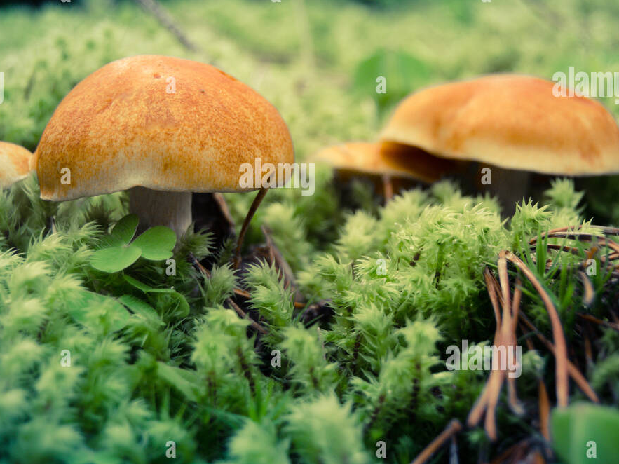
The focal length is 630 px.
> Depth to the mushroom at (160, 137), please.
approximately 13.4 cm
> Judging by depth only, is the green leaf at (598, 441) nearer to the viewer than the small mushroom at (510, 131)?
yes
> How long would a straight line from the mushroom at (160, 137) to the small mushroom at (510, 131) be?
approximately 9.6 cm
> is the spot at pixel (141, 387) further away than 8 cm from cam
yes
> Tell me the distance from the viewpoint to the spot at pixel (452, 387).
approximately 12.2 cm
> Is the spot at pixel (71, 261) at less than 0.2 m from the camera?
yes
